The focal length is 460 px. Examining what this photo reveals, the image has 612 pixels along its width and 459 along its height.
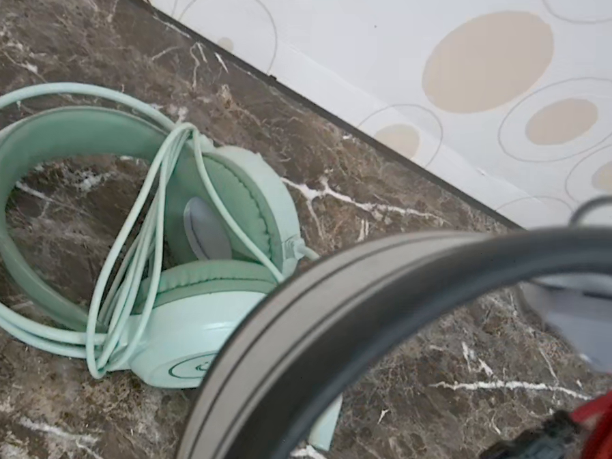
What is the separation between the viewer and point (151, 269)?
24.1 cm

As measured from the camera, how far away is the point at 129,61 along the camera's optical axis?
379 millimetres

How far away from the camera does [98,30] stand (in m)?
0.37

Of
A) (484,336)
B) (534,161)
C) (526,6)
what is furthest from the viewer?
(534,161)

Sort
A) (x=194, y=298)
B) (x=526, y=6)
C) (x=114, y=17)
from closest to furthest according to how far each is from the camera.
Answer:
(x=194, y=298)
(x=114, y=17)
(x=526, y=6)

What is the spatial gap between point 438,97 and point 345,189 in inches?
5.62

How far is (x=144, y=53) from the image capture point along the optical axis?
0.39 m

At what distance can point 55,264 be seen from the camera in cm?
27.3

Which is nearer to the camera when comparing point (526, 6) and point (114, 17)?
point (114, 17)

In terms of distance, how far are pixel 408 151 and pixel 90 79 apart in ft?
1.24

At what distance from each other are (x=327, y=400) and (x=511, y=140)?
57.9 cm

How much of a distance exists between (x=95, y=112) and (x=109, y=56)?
115mm

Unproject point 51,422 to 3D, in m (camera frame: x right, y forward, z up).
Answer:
(-0.148, 0.234, -0.106)

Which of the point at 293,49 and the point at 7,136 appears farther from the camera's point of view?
the point at 293,49

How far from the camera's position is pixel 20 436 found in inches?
8.65

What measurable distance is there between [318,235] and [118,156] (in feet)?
0.62

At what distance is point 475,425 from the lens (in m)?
0.47

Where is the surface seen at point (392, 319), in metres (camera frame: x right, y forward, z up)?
(0.011, 0.067, -0.012)

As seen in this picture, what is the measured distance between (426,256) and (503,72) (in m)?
0.49

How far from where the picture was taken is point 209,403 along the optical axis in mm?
79

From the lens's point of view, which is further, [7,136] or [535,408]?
[535,408]

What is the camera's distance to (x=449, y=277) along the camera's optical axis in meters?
0.07

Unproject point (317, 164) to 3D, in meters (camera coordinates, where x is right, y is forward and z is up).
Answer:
(0.006, 0.475, 0.057)
